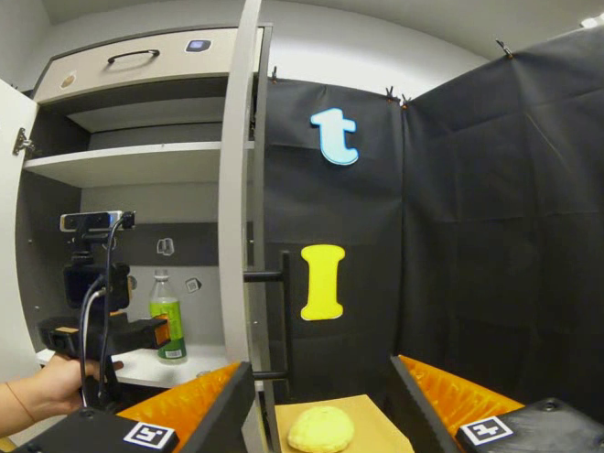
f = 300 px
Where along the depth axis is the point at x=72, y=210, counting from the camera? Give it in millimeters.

635 millimeters

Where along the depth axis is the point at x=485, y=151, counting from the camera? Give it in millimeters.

869 millimeters

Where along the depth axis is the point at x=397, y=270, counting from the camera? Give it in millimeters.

1238 millimeters

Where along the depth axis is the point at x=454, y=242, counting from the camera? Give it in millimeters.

992 millimeters

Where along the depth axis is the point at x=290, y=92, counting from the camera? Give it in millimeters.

1226 millimeters

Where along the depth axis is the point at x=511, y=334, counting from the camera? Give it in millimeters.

684 millimeters

